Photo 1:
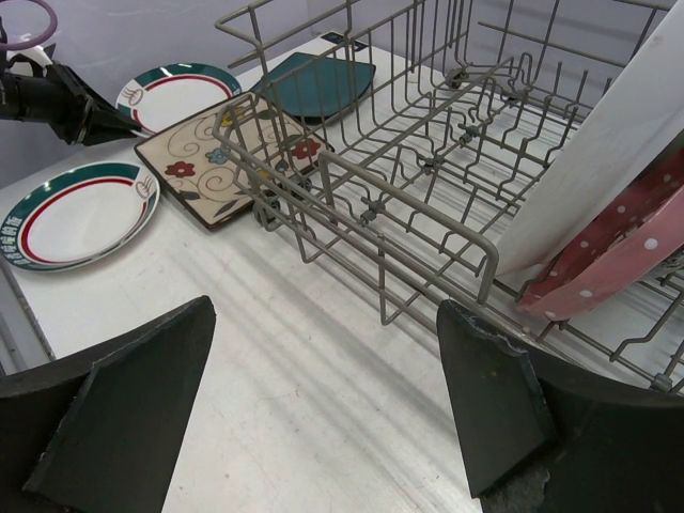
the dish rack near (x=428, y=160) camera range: 53.1 cm
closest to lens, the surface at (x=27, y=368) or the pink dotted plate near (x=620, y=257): the pink dotted plate near (x=620, y=257)
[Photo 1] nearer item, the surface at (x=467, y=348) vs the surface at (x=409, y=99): the surface at (x=467, y=348)
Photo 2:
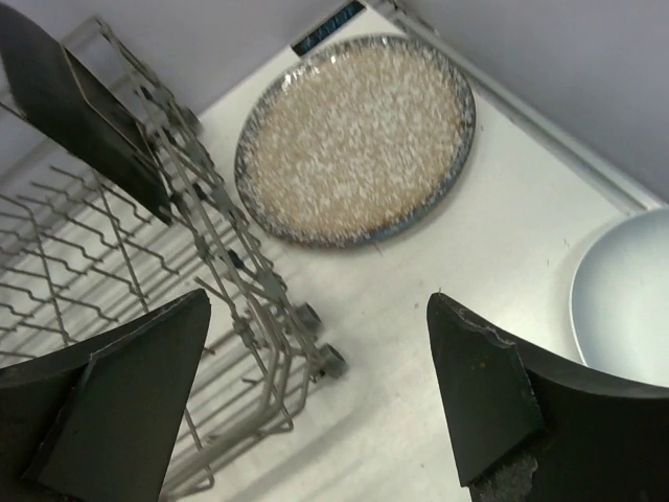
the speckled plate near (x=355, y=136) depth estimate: 46.1 cm
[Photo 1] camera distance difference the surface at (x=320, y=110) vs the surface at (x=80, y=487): 51.1 cm
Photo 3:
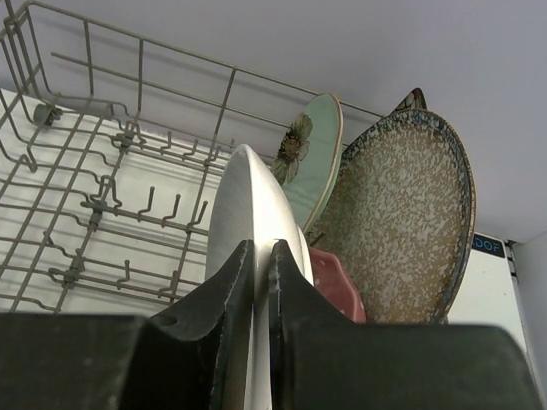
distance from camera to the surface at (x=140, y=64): 46.7 cm
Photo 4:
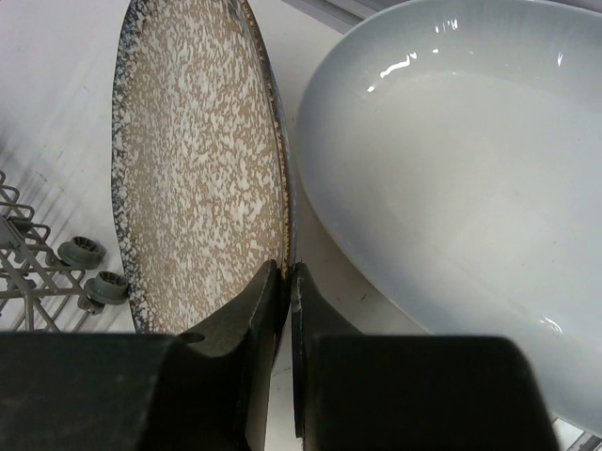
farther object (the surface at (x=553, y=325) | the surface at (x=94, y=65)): the surface at (x=94, y=65)
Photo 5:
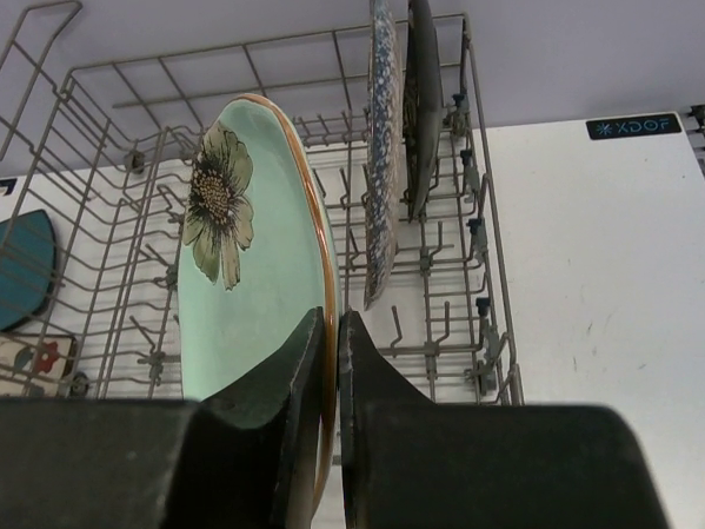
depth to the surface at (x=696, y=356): 45.8 cm
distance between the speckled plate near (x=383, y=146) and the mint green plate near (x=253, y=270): 13.3 cm
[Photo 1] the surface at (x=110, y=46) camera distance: 66.1 cm
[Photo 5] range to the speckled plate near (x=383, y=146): 29.2 cm
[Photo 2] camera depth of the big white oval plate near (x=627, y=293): 32.1 cm
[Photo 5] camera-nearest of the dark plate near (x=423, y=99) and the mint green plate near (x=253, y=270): the mint green plate
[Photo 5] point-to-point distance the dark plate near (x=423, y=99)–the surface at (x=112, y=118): 47.1 cm
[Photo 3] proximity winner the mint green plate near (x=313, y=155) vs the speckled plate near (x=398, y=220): the speckled plate
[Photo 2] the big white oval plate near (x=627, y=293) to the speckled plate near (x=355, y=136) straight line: 30.0 cm
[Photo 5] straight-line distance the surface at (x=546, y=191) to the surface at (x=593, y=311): 16.3 cm
